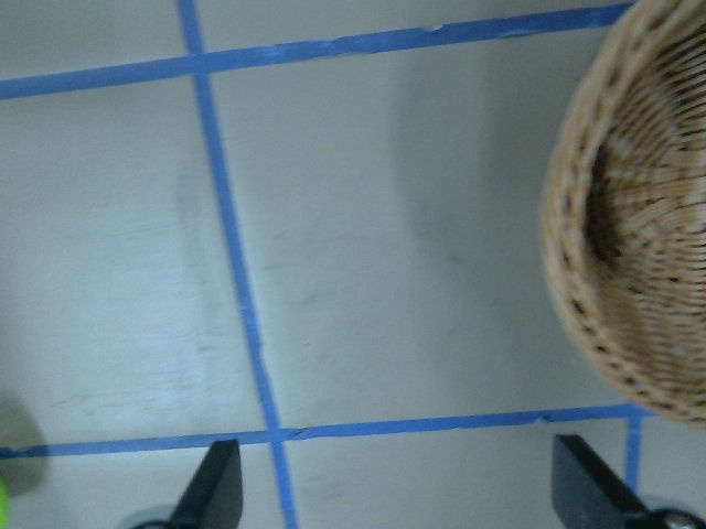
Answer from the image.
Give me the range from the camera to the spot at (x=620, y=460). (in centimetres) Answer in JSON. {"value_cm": 34}
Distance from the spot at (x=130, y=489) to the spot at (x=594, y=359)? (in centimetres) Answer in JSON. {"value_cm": 32}
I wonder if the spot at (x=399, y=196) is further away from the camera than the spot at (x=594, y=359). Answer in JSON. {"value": true}
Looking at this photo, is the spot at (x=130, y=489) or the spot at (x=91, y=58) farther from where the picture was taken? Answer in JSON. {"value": "spot at (x=130, y=489)"}
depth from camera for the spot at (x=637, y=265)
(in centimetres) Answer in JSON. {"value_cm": 29}
